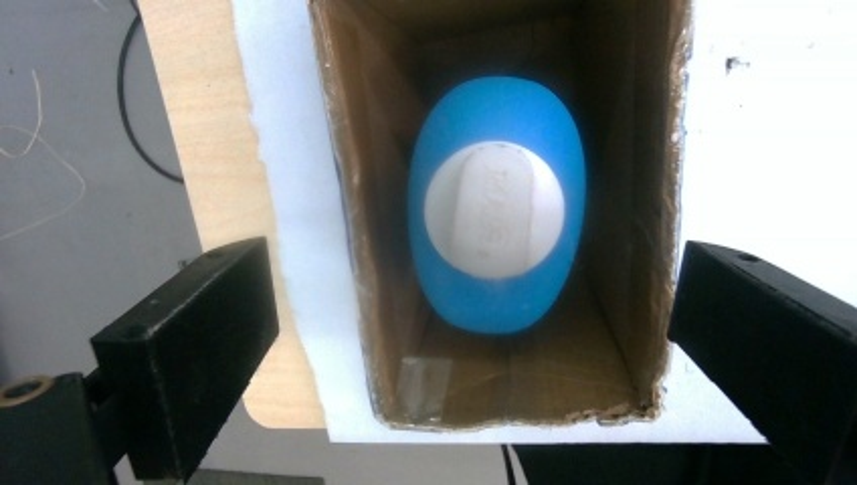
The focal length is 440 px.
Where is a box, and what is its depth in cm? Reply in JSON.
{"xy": [575, 370], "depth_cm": 17.1}
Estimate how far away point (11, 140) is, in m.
1.11
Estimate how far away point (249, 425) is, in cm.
116.3
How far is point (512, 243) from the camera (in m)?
0.10
